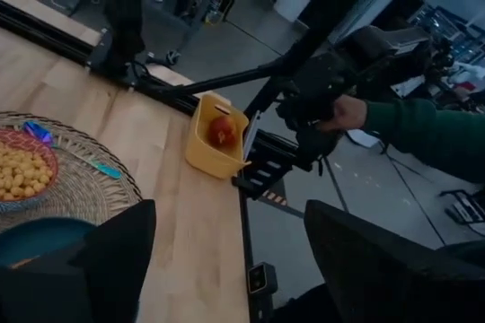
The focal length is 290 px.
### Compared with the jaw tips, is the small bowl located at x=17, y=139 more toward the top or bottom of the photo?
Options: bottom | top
top

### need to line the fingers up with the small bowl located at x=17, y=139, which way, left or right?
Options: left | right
left

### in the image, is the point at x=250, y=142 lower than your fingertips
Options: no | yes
no

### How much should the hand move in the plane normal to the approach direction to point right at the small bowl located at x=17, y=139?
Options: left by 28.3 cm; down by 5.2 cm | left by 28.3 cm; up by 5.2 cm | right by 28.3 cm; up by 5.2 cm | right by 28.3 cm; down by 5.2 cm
left by 28.3 cm; down by 5.2 cm

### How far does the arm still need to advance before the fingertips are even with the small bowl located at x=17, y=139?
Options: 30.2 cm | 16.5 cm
30.2 cm

